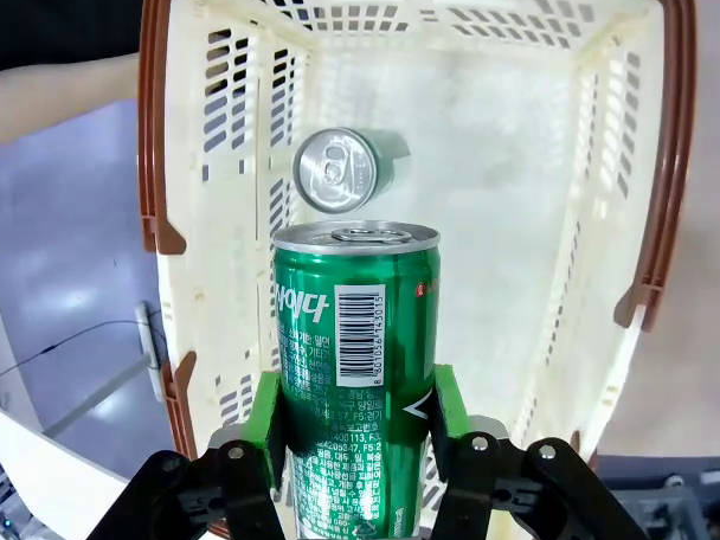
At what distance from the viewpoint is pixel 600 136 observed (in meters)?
0.236

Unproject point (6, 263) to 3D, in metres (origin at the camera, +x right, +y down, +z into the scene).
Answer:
(-2.098, -0.047, 1.930)

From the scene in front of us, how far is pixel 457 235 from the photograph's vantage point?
1.201 feet

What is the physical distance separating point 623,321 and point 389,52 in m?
0.282

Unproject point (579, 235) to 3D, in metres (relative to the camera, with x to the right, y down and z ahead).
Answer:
(0.154, -0.025, 0.273)

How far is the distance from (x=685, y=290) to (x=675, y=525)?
1496 mm

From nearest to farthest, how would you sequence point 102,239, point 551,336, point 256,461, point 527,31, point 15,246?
point 256,461 → point 527,31 → point 551,336 → point 102,239 → point 15,246

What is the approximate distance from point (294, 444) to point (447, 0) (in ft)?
0.738

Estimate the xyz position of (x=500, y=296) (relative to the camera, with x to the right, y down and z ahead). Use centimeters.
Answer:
(12.6, 2.4, 37.1)

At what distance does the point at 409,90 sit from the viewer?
1.112 feet

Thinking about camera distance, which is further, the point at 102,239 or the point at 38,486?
the point at 102,239

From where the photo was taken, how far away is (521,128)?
1.059 ft

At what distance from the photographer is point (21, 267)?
6.136ft

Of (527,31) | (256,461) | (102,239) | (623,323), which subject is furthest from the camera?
(102,239)

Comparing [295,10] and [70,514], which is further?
[70,514]

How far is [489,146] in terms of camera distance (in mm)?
335

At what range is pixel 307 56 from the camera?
13.56 inches

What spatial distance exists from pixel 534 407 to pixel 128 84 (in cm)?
70.4

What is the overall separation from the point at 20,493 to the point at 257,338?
1.550 meters

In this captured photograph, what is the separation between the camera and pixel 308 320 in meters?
0.115

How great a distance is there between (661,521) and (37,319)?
3.194 m

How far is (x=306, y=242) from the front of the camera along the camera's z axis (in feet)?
0.375

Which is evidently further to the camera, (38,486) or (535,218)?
(38,486)
